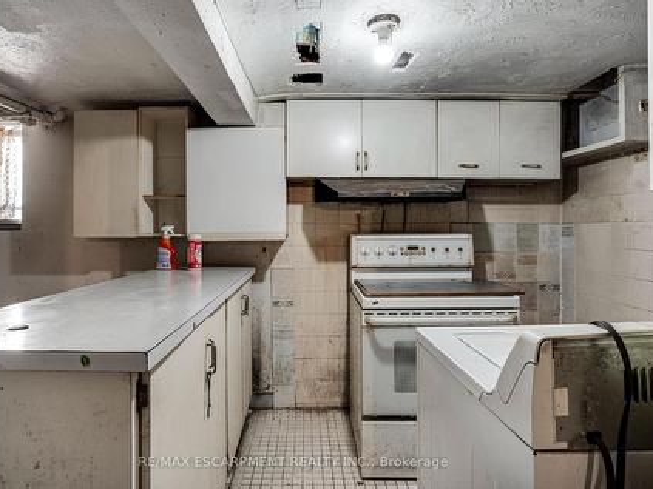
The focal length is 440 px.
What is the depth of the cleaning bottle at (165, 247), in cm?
278.9
